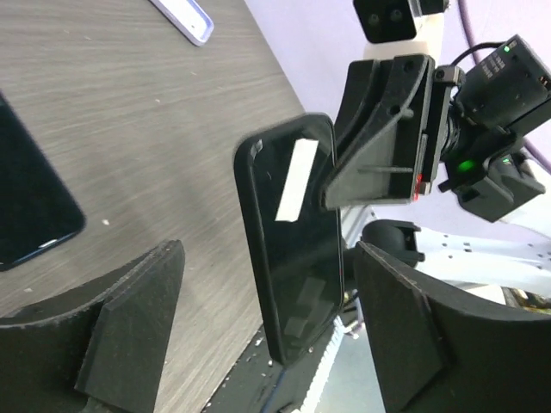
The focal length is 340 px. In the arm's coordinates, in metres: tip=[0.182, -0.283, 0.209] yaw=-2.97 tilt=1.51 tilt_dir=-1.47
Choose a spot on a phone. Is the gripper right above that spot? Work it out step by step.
Phone: pixel (281, 163)
Spot straight below the gripper: (86, 329)
Gap right in the picture: about 0.002 m
Gap up in the picture: about 0.047 m
Picture right, in the arm's axes = (cos(yaw), sin(yaw)) = (cos(-2.97), sin(-2.97)) = (-0.985, -0.171)
Picture up, in the arm's axes = (-sin(yaw), cos(yaw)) = (0.171, -0.985)
Move = gap right * picture right + gap up * picture up = 0.002 * (-0.985, -0.171) + 0.047 * (0.171, -0.985) = (0.006, -0.047) m
New position = tip + move = (0.182, -0.283) + (0.006, -0.047) = (0.188, -0.330) m
Distance to move = sqrt(0.006^2 + (-0.047)^2) = 0.047 m
Lined up (within 0.02 m)? 0.047 >= 0.02, so no
